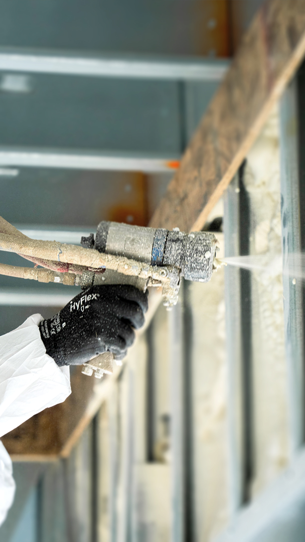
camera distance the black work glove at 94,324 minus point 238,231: -15.1 cm
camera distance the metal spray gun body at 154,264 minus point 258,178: -20.8 cm
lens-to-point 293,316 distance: 100.8 cm
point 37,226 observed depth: 97.8 cm
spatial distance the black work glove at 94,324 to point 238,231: 27.2 cm
